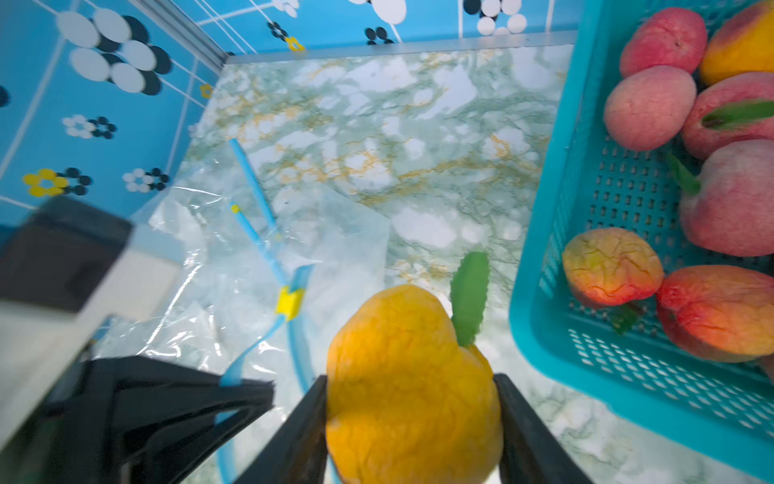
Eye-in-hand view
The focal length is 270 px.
What move in the gripper's own frame would carry the fingertips to the soft yellow-orange peach seen at 402,335 (centimetres)? Roughly is fine. Spell it out. Zero centimetres to the left, three centimetres up, zero centimetres back.
